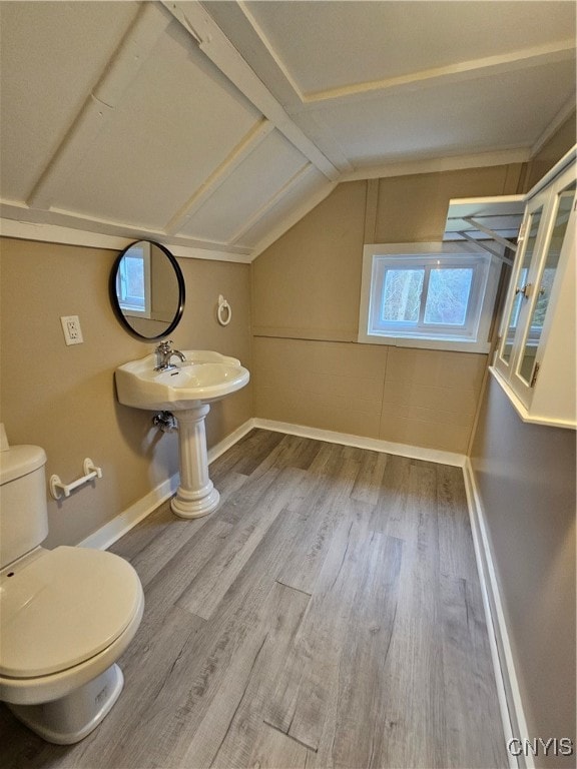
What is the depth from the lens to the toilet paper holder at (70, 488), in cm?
145.3
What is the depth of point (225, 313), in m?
2.385
